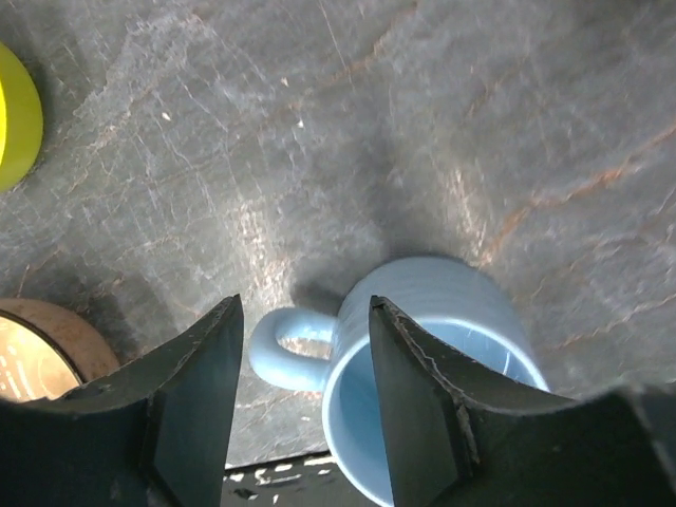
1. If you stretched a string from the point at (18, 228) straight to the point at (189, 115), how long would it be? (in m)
About 0.142 meters
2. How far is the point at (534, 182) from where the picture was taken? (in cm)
About 24.1 centimeters
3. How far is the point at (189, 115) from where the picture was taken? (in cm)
About 25.7 centimeters
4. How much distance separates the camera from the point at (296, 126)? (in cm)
About 25.1 centimeters
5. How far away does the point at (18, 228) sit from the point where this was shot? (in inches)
About 11.2 inches
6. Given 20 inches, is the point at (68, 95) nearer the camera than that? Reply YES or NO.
YES
